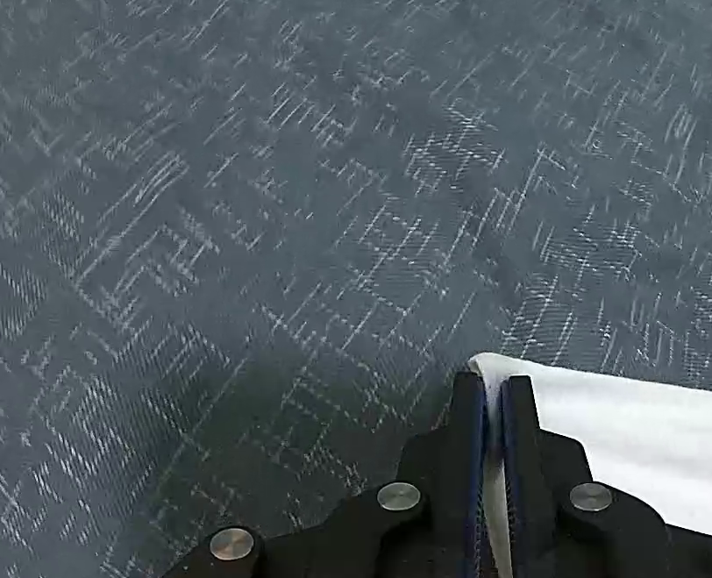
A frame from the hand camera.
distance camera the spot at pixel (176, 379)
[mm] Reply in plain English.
That's 130 millimetres.
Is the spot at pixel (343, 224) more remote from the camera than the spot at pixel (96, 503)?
yep
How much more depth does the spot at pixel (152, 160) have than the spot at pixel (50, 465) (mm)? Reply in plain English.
Estimated 40 millimetres.
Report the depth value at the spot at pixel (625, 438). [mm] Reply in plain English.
Roughly 131 millimetres from the viewpoint.
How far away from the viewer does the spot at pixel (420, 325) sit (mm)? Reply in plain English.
It's 143 millimetres away.
